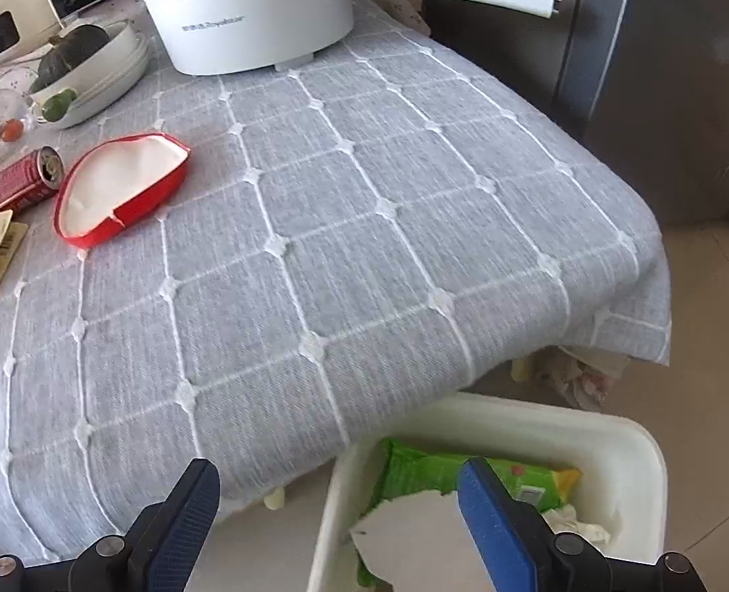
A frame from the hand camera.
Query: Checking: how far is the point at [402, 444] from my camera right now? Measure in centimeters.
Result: 28.6 cm.
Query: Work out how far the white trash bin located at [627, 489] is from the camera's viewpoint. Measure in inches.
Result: 8.9 in.
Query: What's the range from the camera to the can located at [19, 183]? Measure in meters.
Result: 0.263 m.
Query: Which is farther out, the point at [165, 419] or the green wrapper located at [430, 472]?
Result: The green wrapper located at [430, 472].
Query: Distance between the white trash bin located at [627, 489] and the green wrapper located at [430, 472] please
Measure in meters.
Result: 0.155 m.
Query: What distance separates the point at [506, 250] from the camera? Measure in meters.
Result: 0.228 m.
